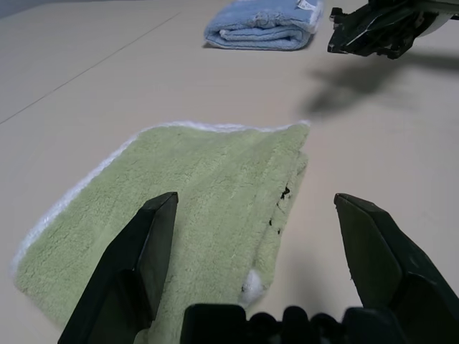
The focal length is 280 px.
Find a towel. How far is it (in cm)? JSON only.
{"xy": [247, 24], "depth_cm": 41.9}
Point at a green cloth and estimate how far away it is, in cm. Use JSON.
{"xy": [230, 177], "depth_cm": 18.8}
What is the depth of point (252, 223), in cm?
16.2
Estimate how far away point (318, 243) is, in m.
0.188
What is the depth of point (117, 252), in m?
0.079
